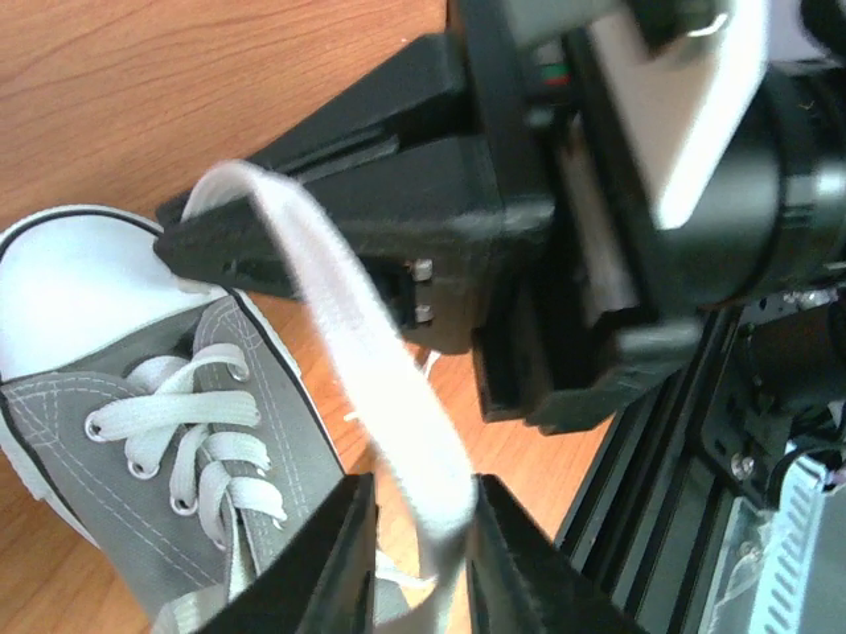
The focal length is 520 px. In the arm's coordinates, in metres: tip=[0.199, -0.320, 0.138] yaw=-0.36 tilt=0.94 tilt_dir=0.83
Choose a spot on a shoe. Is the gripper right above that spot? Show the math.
Shoe: pixel (160, 419)
Going straight down, the gripper lands at: (421, 505)
Offset right in the picture ≈ -0.047 m
Offset up in the picture ≈ 0.025 m
Picture right, in the arm's axes = (cos(yaw), sin(yaw)) = (cos(-0.36), sin(-0.36)) = (0.936, -0.352)
Picture up, in the arm's axes = (-sin(yaw), cos(yaw)) = (0.352, 0.936)
Move = offset right × picture right + offset up × picture up = -0.047 × (0.936, -0.352) + 0.025 × (0.352, 0.936) = (-0.035, 0.040) m
Target = tip + move = (0.199, -0.320) + (-0.035, 0.040) = (0.164, -0.280) m
Length of the move = √((-0.035)² + 0.040²) = 0.053 m
Lined up (within 0.02 m)? 0.053 ≥ 0.02, so no
